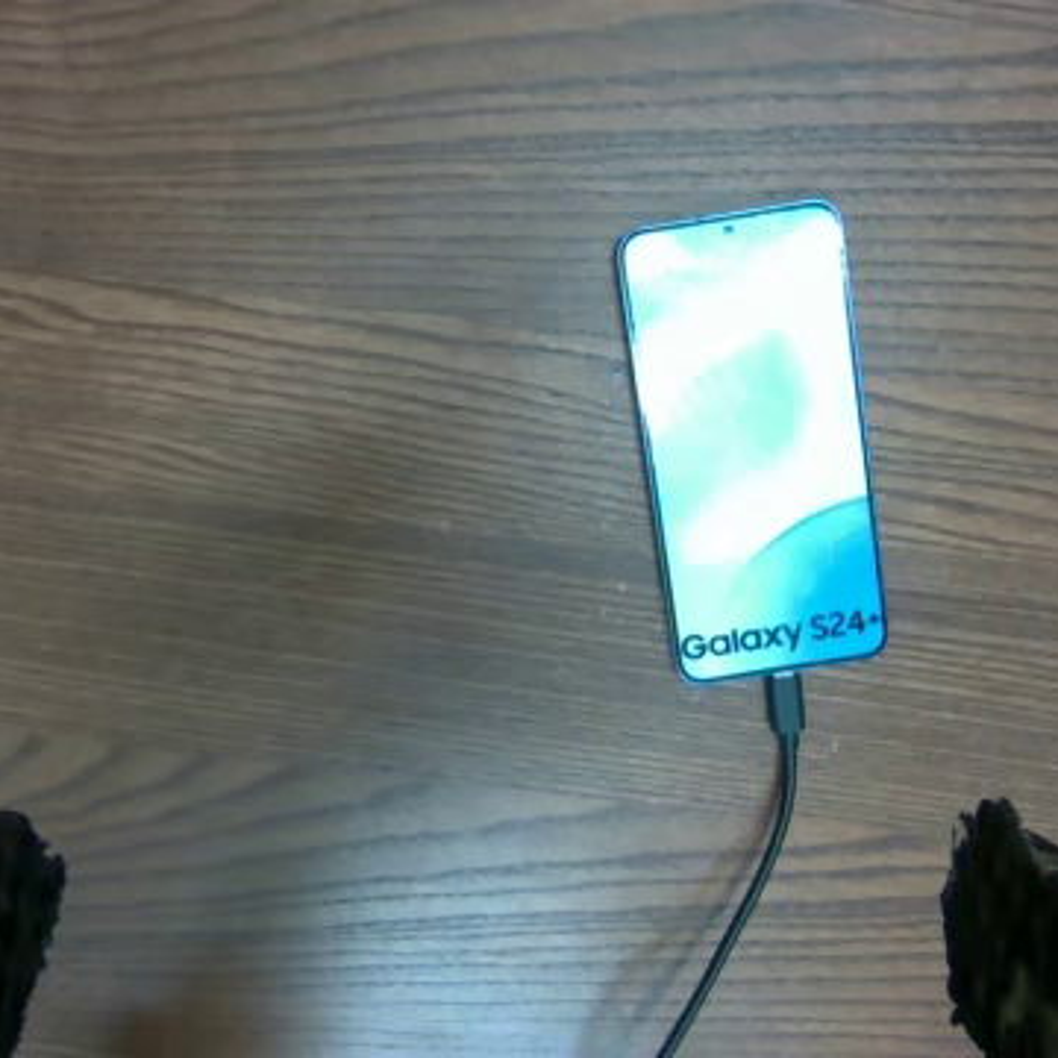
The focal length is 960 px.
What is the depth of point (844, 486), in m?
0.327
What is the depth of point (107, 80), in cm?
31.8
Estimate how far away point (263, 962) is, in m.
0.356
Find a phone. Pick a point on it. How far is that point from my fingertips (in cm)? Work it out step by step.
Where the fingertips would meet: at (504, 868), depth ≈ 9.5 cm
Phone: at (736, 280), depth ≈ 31.9 cm
Forward = object depth - fingertip depth = 31.9 - 9.5 = 22.4 cm
Right of the fingertips ≈ 7.5 cm
Down from the fingertips ≈ -11.7 cm
Straight-line distance = sqrt(forward^2 + right^2 + down^2) = sqrt(22.4^2 + 7.5^2 + (-11.7)^2) = 26.4 cm
